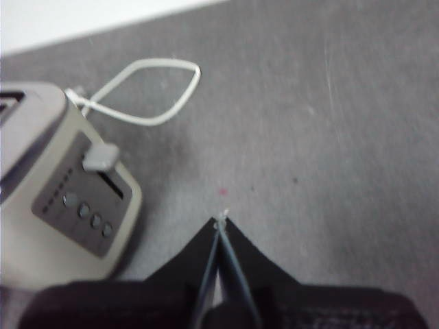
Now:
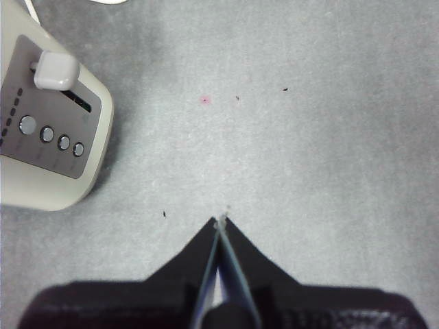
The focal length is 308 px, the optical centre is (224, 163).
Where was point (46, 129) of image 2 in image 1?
[83, 206]
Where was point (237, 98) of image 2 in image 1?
[252, 189]
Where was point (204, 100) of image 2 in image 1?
[222, 192]
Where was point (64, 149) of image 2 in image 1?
[95, 228]
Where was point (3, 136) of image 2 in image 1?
[48, 204]
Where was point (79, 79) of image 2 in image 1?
[117, 170]
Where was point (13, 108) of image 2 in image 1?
[62, 183]
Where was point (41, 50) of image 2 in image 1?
[91, 143]
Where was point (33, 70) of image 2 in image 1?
[83, 156]
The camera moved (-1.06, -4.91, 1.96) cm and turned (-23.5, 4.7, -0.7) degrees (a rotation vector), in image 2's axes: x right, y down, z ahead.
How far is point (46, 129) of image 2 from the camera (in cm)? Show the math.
Same point in image 1: (83, 206)
Lens distortion: small
Without the rotation = (83, 206) rotated by (23.5, -4.7, 0.7) degrees = (46, 74)
Parallax in y = 74 - 129 = -55 px
Pixels from centre = 74 - 163 = -89 px
Depth = (focal length * move down - pixels from centre * move ahead) / parallax = (308 * (-4.91) - (-89) * 1.96) / (-55) = (-1512.28 - (-174.44)) / (-55) = -1337.84 / (-55) = 24.3 cm
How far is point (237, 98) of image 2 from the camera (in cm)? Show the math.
Same point in image 1: (252, 189)
Lens distortion: small
Without the rotation = (252, 189) rotated by (23.5, -4.7, 0.7) degrees = (228, 59)
Parallax in y = 59 - 98 = -39 px
Pixels from centre = 59 - 163 = -104 px
Depth = (focal length * move down - pixels from centre * move ahead) / parallax = (308 * (-4.91) - (-104) * 1.96) / (-39) = (-1512.28 - (-203.84)) / (-39) = -1308.44 / (-39) = 33.5 cm
